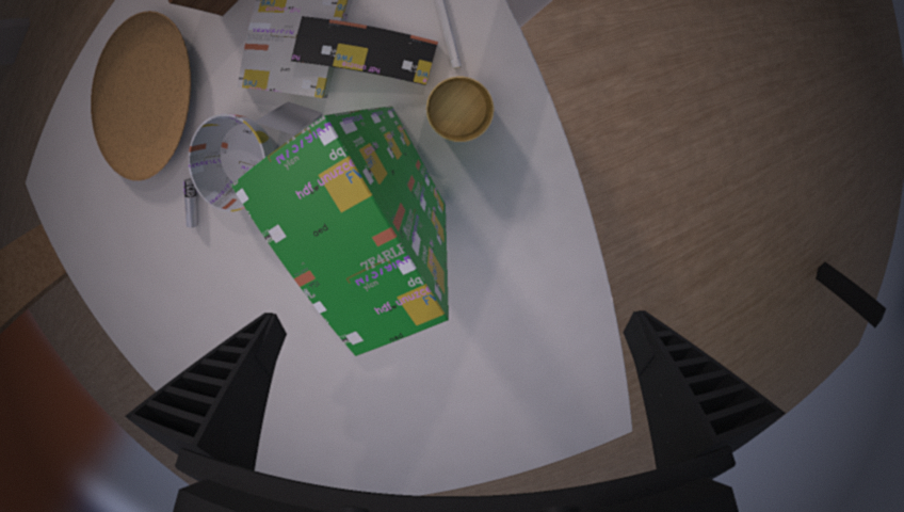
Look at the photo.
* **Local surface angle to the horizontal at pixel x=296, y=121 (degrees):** 75°
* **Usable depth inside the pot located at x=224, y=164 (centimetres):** 4.7 cm
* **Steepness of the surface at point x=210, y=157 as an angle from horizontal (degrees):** 69°
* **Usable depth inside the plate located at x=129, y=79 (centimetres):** 2.0 cm
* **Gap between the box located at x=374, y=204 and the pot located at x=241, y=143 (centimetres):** 7.0 cm
